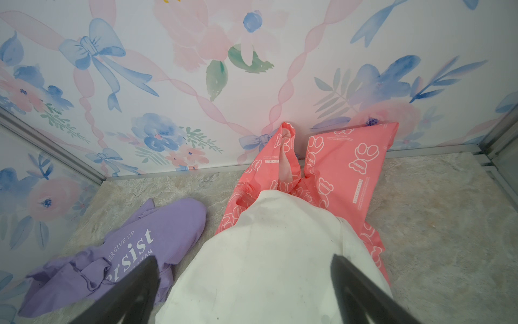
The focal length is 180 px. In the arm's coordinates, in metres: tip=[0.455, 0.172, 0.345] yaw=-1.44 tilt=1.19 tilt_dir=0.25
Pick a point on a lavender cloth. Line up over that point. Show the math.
Lavender cloth: at (160, 232)
Going straight down, the gripper lands at: (283, 301)
Offset right in the picture ≈ -0.294 m
Offset up in the picture ≈ 0.148 m
Picture right, in the arm's axes = (cos(yaw), sin(yaw)) = (cos(-1.44), sin(-1.44)) = (0.130, -0.991)
Picture up, in the arm's axes = (-sin(yaw), cos(yaw)) = (0.991, 0.130)
Move = offset right × picture right + offset up × picture up = -0.294 × (0.130, -0.991) + 0.148 × (0.991, 0.130) = (0.108, 0.311) m
New position = tip + move = (0.455, 0.172) + (0.108, 0.311) = (0.563, 0.483) m
Distance to move = √(0.108² + 0.311²) = 0.329 m
Lined up already (within 0.02 m)? 0.329 ≥ 0.02, so no
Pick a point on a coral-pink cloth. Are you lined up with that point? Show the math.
Coral-pink cloth: at (344, 154)
Going straight down, the gripper lands at: (283, 301)
Offset right in the picture ≈ 0.151 m
Offset up in the picture ≈ 0.225 m
Picture right, in the arm's axes = (cos(yaw), sin(yaw)) = (cos(-1.44), sin(-1.44)) = (0.130, -0.991)
Picture up, in the arm's axes = (-sin(yaw), cos(yaw)) = (0.991, 0.130)
Move = offset right × picture right + offset up × picture up = 0.151 × (0.130, -0.991) + 0.225 × (0.991, 0.130) = (0.243, -0.120) m
New position = tip + move = (0.455, 0.172) + (0.243, -0.120) = (0.698, 0.052) m
Distance to move = √(0.243² + (-0.120)²) = 0.271 m
Lined up (within 0.02 m)? 0.271 ≥ 0.02, so no
